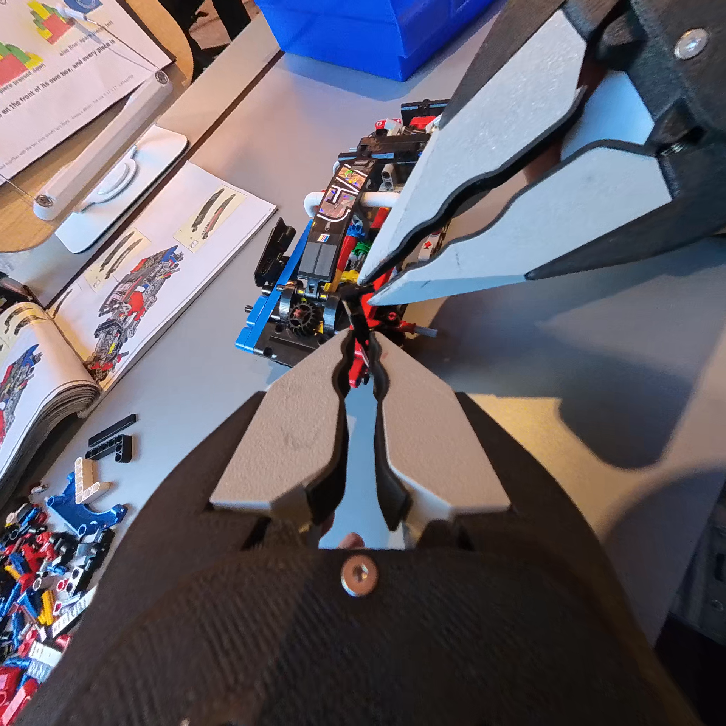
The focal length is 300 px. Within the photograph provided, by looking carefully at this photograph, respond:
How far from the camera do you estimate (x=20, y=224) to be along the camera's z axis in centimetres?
31.5

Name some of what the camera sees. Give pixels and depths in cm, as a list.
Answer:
- open instruction booklet [157,275]: 32.5 cm
- part-built lego car model [330,243]: 17.4 cm
- blue bin [373,31]: 29.8 cm
- grey table [243,129]: 39.7 cm

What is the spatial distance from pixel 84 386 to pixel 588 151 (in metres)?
0.369

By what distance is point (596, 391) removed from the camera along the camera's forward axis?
162mm

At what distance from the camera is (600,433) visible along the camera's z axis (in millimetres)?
154

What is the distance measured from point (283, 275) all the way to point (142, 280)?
229mm

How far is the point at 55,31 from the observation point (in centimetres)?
30.9

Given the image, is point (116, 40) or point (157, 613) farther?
point (116, 40)

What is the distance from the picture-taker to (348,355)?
0.117 m

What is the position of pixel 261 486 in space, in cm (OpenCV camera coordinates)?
(-2.2, 2.7, 6.8)

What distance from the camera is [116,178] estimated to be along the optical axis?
440mm

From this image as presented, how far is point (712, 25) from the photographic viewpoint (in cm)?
7.4

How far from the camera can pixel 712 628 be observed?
166 millimetres

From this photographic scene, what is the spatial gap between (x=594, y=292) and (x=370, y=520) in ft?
0.617

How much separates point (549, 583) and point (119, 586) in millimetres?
73

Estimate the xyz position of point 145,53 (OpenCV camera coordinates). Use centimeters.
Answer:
(-24.6, -35.0, 34.4)

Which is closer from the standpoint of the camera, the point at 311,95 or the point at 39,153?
the point at 39,153

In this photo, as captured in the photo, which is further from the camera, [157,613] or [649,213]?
[649,213]
